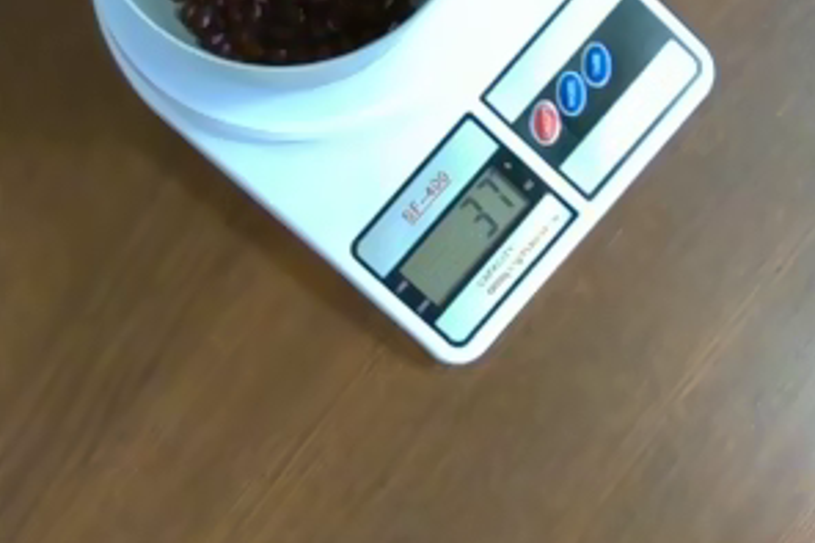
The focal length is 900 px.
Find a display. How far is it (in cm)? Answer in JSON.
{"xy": [483, 213], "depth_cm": 32.9}
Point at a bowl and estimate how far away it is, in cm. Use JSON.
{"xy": [166, 42], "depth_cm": 27.5}
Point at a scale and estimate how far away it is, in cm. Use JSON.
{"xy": [447, 166], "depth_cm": 32.7}
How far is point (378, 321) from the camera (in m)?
0.346
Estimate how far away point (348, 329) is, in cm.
34.6
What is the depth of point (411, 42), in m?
0.311
